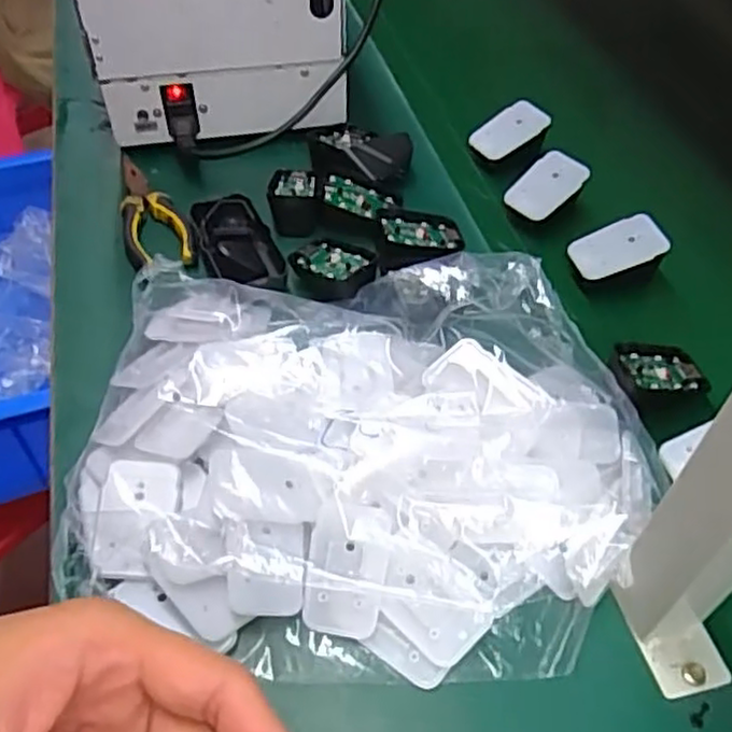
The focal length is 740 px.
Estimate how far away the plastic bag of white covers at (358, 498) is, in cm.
44.3
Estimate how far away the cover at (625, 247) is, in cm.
57.6
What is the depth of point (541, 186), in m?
0.62
